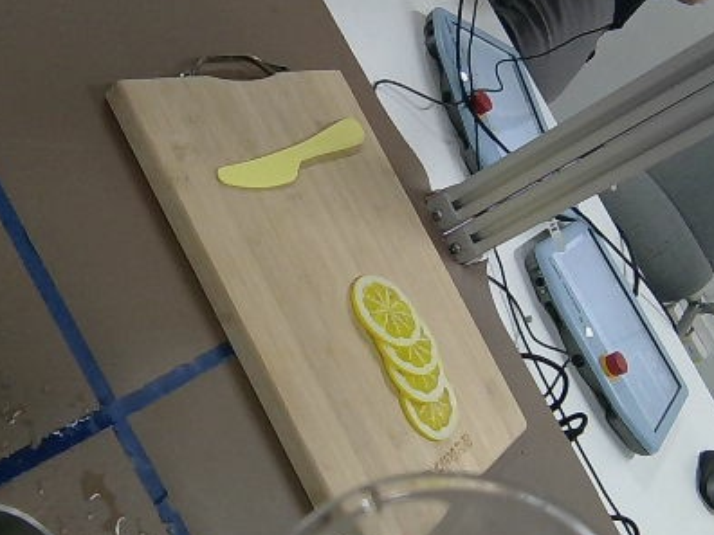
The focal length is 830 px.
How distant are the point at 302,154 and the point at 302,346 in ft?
0.492

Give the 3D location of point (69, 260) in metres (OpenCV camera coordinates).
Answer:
(-0.150, -0.004, 0.437)

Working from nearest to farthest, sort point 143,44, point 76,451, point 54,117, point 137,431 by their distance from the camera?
point 76,451 → point 137,431 → point 54,117 → point 143,44

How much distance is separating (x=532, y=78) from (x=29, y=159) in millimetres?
1118

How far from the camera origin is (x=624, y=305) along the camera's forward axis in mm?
1168

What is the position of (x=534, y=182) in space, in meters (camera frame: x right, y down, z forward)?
(0.142, -0.068, 0.665)

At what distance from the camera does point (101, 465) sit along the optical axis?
1.314ft

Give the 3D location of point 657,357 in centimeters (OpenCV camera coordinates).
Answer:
(42.4, 12.8, 117.5)

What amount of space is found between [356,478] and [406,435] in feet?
0.209

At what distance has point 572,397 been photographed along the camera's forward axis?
3.288 feet

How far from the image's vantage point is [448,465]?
56.9 cm

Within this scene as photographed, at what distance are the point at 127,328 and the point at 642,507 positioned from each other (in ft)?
2.572

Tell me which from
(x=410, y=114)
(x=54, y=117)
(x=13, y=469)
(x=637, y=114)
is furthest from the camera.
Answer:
(x=410, y=114)

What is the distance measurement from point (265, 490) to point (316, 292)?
0.444 feet

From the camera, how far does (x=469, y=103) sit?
3.487ft

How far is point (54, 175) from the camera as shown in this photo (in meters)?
0.453

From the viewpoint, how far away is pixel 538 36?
143.9 cm

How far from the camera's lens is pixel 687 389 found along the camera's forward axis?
1198mm

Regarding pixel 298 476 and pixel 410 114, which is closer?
pixel 298 476

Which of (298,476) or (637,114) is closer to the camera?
(298,476)

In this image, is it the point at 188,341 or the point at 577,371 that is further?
the point at 577,371

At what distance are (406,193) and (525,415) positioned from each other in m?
0.211

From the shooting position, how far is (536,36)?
1.439 m
